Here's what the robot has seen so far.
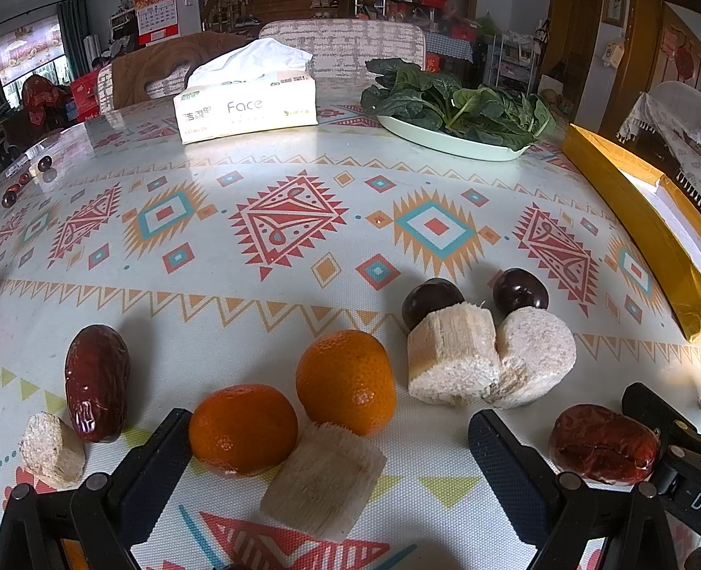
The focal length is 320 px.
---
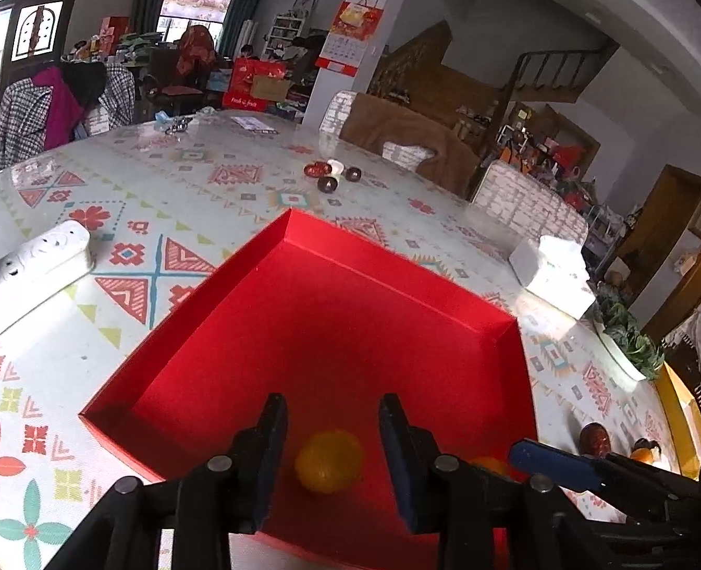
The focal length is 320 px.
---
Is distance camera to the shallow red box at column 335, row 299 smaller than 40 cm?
Yep
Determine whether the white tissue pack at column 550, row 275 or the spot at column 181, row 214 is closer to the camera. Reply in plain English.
It looks like the spot at column 181, row 214 is nearer.
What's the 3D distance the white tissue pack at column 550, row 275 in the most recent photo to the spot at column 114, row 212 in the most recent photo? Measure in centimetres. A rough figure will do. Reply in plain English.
It's about 55 cm.
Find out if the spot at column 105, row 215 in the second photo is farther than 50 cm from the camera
Nope
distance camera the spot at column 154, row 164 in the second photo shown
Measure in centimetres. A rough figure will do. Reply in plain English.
The camera is 35 cm from the spot at column 154, row 164 in the second photo shown.
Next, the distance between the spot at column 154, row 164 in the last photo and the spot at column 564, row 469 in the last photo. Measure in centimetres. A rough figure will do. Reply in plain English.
About 51 cm, straight-line.
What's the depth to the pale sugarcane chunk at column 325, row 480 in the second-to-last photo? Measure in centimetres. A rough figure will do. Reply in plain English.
Somewhere near 7 cm.
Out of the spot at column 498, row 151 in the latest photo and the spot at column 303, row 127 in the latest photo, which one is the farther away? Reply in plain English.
The farther one is the spot at column 498, row 151 in the latest photo.
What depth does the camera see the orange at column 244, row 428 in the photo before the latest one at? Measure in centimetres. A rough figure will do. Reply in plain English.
Approximately 8 cm.
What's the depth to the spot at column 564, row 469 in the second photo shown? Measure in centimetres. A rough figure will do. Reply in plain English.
Roughly 12 cm.
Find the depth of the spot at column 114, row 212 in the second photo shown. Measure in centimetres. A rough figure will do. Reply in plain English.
I'd estimate 25 cm.
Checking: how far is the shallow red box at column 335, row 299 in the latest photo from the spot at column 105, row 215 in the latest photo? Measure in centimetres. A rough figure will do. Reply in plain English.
The distance is about 24 cm.
